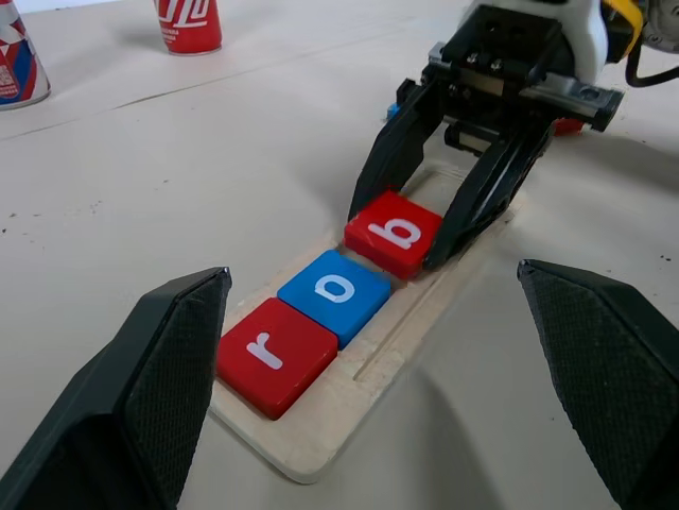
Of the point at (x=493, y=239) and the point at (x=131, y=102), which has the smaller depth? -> The point at (x=493, y=239).
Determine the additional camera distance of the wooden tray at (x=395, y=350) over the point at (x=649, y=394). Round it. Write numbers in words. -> Eight centimetres.
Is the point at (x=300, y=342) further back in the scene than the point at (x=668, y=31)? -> Nope.
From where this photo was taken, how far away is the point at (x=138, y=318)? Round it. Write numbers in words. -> Seven centimetres.
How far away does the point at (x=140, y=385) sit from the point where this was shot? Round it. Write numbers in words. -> Six centimetres.
